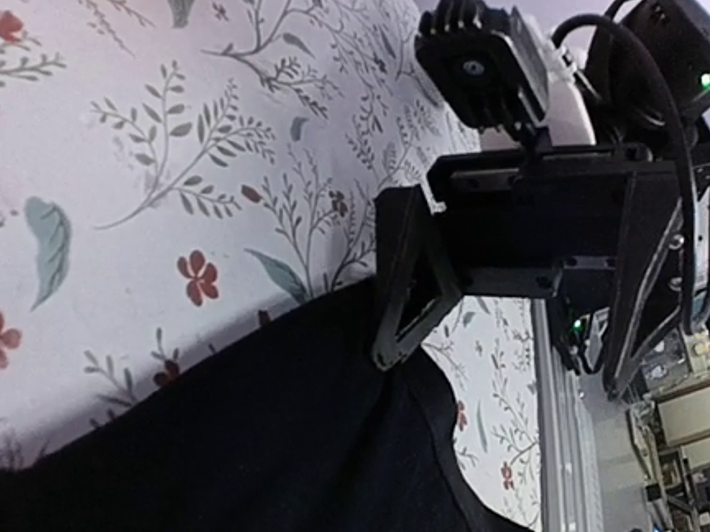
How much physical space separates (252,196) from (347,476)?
10.3cm

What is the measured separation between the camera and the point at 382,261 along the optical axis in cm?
22.7

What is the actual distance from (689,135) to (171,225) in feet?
0.88

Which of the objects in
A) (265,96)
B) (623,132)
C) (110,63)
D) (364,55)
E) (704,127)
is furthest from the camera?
(364,55)

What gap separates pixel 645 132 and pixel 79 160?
25.2 cm

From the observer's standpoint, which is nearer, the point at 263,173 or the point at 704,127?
the point at 263,173

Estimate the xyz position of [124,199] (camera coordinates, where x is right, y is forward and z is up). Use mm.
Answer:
(-64, 147, 19)

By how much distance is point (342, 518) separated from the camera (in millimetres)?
163

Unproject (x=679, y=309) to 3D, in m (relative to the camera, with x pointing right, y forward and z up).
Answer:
(0.127, 0.194, -0.016)

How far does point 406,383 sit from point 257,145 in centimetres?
11.6

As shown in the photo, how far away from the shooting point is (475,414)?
293 millimetres

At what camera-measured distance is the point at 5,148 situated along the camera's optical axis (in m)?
0.12

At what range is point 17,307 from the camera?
108 millimetres

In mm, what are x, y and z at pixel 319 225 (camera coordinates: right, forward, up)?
(-15, 231, 17)

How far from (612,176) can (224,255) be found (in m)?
0.14

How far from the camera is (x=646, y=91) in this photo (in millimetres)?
231

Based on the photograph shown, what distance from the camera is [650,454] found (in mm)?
962

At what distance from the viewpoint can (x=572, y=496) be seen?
0.40 m

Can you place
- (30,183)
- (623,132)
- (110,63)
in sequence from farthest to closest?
(623,132)
(110,63)
(30,183)

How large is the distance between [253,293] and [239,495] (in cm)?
6.8

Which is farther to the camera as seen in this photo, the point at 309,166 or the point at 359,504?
the point at 309,166

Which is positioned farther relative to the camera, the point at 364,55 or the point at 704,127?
the point at 364,55

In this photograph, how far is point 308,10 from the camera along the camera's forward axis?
312 millimetres
